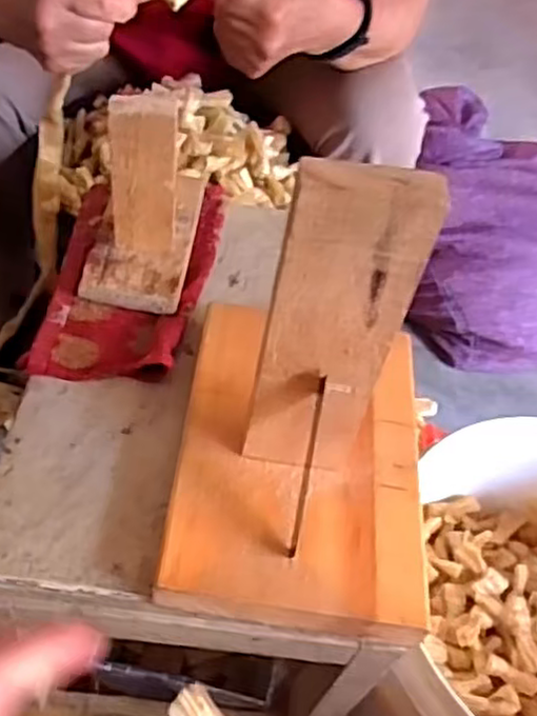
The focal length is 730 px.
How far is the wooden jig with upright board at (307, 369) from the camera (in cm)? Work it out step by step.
Opposite edges: (338, 163), (288, 627)
Physical size ≈ 23.3 cm
Size in the image = √((338 − 288)² + (627 − 163)²) = 467 px
Distance = focal length × physical size / size in the image = 730 × 23.3 / 467 = 36.4 cm
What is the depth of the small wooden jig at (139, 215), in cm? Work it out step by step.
Opposite edges: (166, 89), (131, 310)
Physical size ≈ 15.8 cm
Size in the image = √((166 − 131)² + (310 − 89)²) = 224 px
Distance = focal length × physical size / size in the image = 730 × 15.8 / 224 = 51.5 cm
